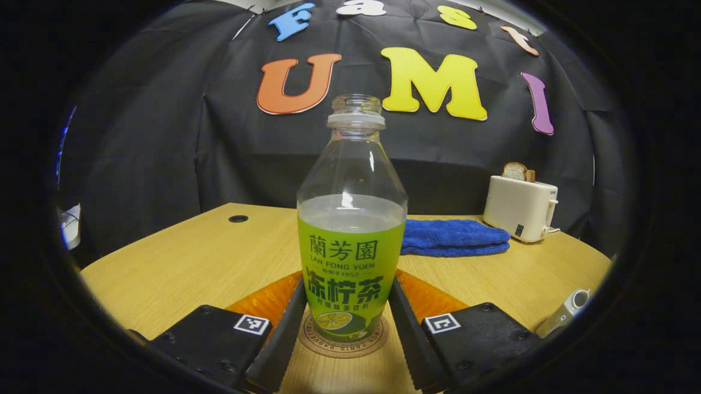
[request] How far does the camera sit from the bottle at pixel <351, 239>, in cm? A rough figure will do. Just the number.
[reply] 8
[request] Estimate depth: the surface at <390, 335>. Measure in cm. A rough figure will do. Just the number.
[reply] 13
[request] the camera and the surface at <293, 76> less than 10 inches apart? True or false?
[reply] False
